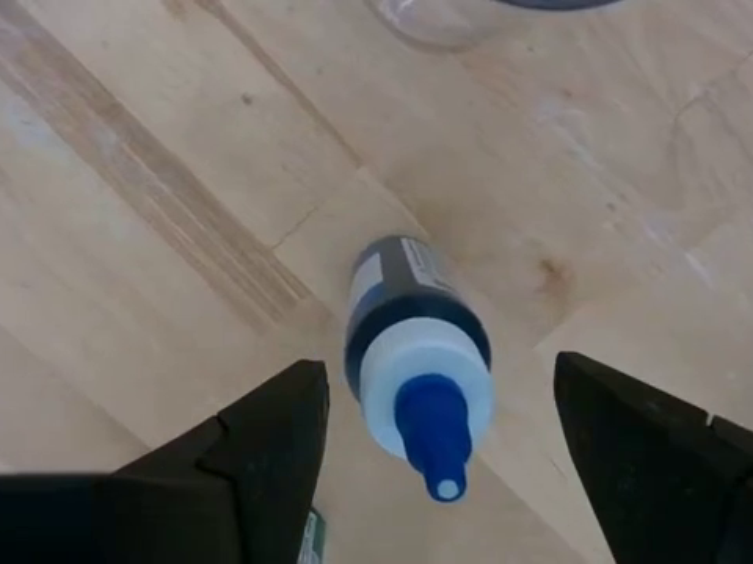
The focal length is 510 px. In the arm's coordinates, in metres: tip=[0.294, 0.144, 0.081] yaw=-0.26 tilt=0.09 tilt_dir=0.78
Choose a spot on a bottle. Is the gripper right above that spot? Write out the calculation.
Bottle: pixel (418, 342)
Spot straight below the gripper: (443, 372)
Error right in the picture ≈ -0.007 m
Error up in the picture ≈ 0.012 m
Picture right, in the arm's axes = (cos(yaw), sin(yaw)) = (cos(-0.26), sin(-0.26)) = (0.966, -0.257)
Picture up, in the arm's axes = (-sin(yaw), cos(yaw)) = (0.257, 0.966)
Move = error right · picture right + error up · picture up = -0.007 · (0.966, -0.257) + 0.012 · (0.257, 0.966) = (-0.004, 0.013) m
Target = tip + move = (0.294, 0.144) + (-0.004, 0.013) = (0.290, 0.157) m
Distance to move = √((-0.004)² + 0.013²) = 0.014 m
Lined up (within 0.02 m)? 0.014 < 0.02, so yes
